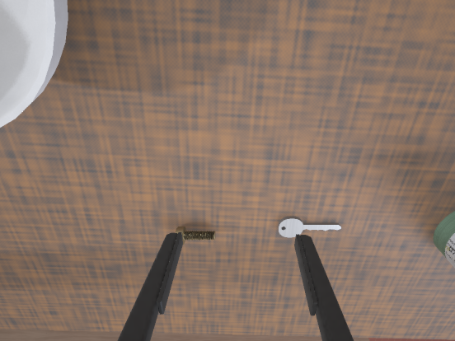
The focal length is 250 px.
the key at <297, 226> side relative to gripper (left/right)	right
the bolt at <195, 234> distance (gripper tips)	89 mm
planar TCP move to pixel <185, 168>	43 mm left, 4 mm up
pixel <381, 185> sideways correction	116 mm right
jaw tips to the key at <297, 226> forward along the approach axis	65 mm
